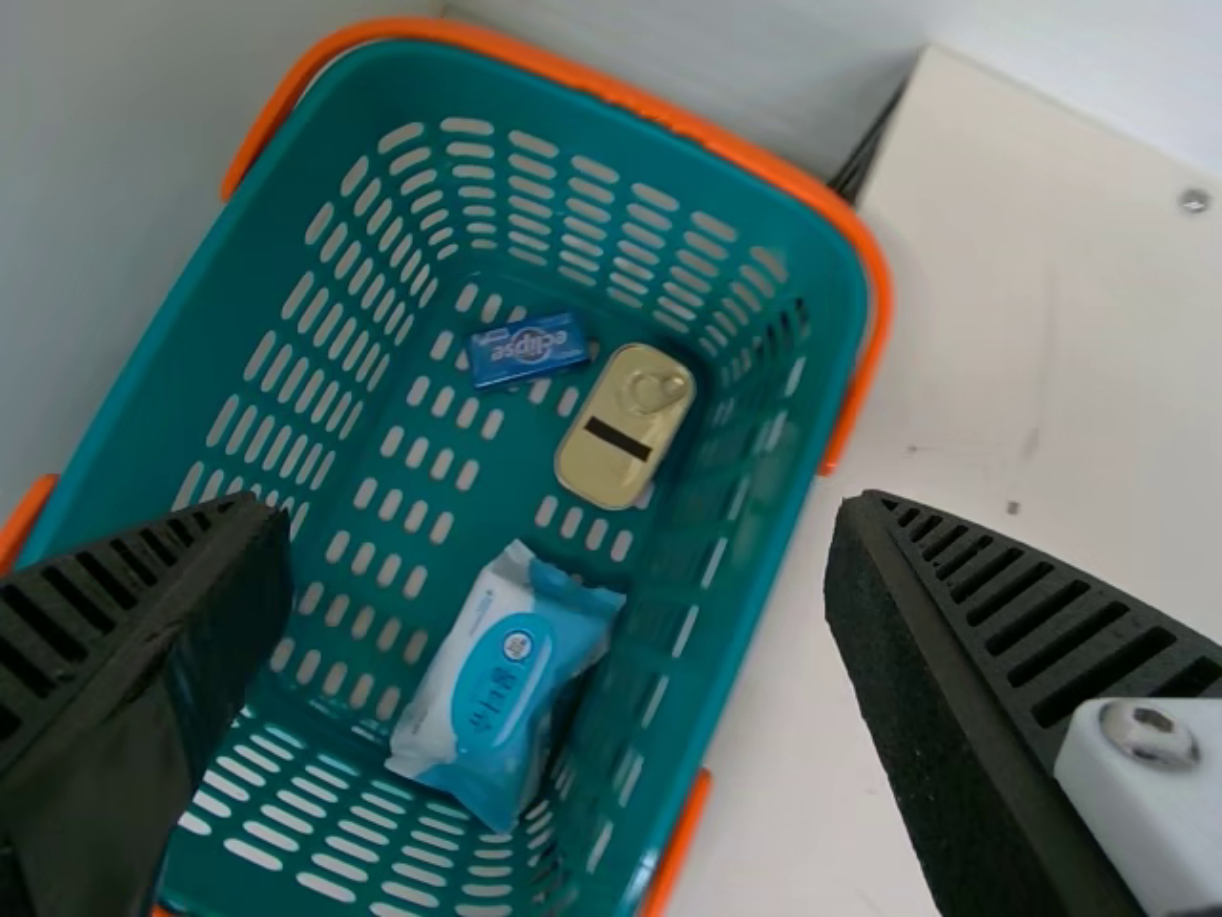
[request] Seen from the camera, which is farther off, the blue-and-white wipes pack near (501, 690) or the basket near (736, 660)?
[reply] the blue-and-white wipes pack
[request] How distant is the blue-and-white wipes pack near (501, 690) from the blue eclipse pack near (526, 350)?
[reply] 20.9 centimetres
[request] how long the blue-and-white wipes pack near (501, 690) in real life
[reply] 14.0 centimetres
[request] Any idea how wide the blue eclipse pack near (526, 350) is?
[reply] 3.8 centimetres
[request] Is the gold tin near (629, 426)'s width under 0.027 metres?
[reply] no
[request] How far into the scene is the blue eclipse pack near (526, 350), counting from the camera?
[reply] 48.2 centimetres
